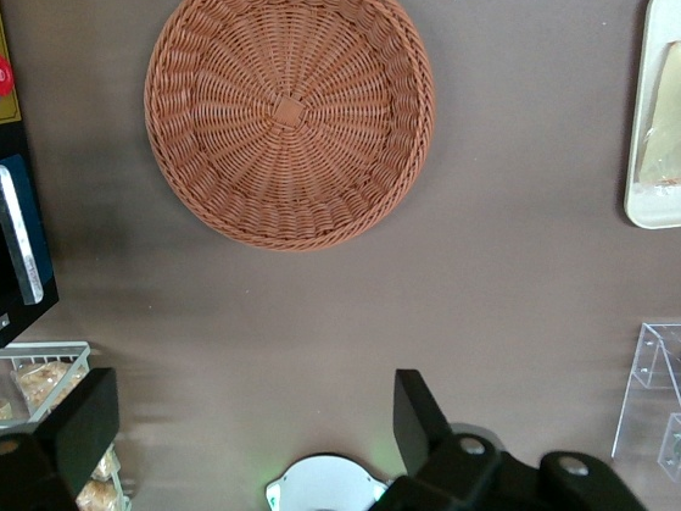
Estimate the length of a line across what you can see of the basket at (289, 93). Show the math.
Actual size ≈ 28.9 cm
Edges: (145, 103), (433, 103)
Apparent size = 433 - 145 = 288 px
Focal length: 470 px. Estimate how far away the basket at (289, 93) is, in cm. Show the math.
Depth = focal length * actual size / apparent size = 470 * 28.9 / 288 = 47.2 cm
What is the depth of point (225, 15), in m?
0.48
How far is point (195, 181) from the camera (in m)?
0.53
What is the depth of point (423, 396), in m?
0.13
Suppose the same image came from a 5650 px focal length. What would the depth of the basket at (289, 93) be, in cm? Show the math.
Depth = focal length * actual size / apparent size = 5650 * 28.9 / 288 = 567.0 cm
